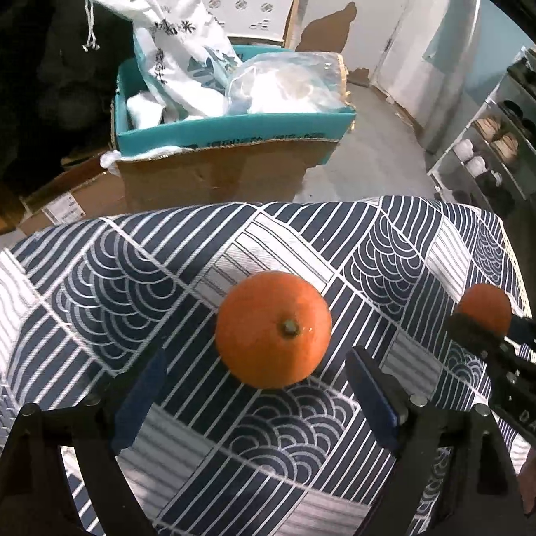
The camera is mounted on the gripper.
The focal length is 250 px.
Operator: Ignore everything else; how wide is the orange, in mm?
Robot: 58 mm, roughly.
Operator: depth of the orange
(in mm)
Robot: Approximately 110 mm.
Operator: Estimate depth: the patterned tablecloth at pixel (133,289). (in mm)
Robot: I'd say 146 mm.
